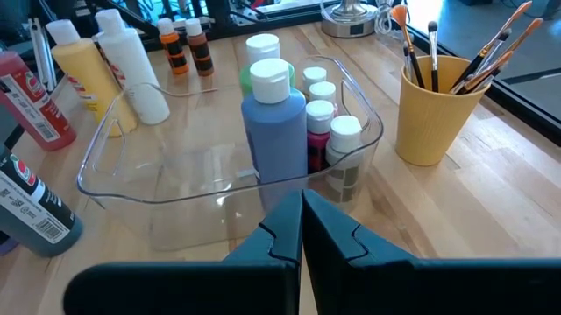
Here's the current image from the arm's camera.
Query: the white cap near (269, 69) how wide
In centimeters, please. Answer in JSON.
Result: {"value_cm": 2.5}
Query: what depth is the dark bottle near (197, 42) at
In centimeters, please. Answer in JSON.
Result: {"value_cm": 51.8}
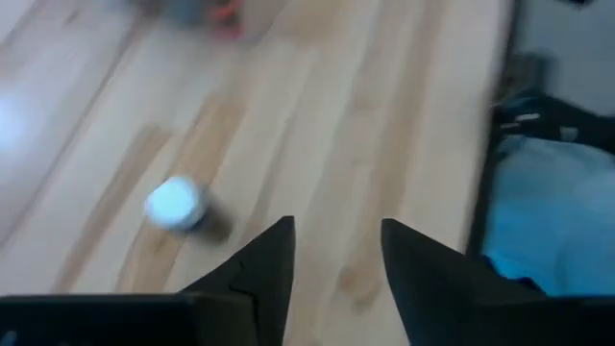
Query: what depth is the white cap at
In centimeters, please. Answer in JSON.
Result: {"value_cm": 17.9}
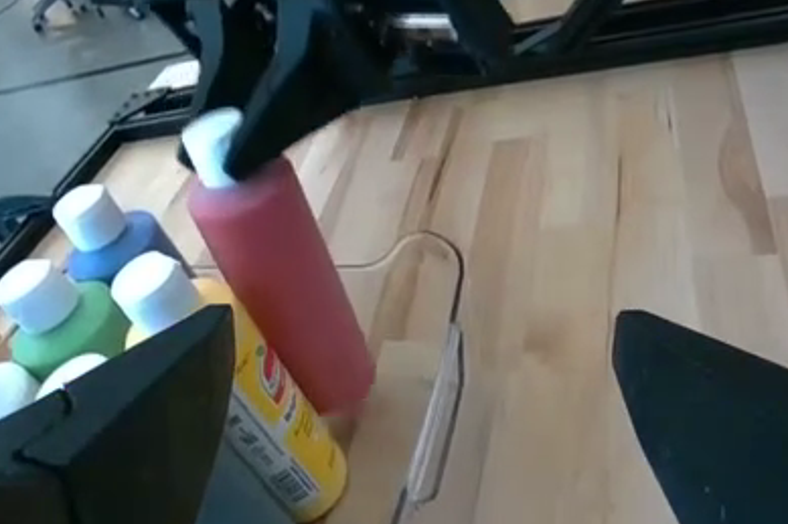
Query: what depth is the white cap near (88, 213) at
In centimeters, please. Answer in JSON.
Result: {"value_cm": 30.7}
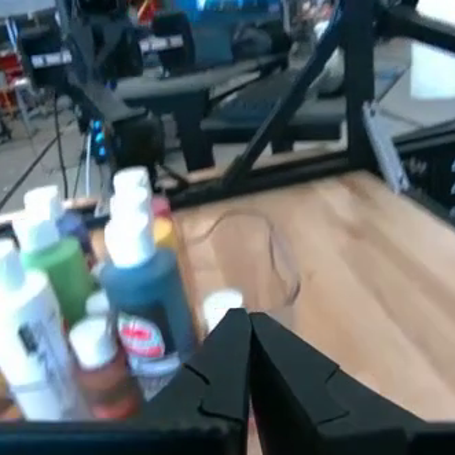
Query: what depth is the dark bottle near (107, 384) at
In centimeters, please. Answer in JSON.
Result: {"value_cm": 29.3}
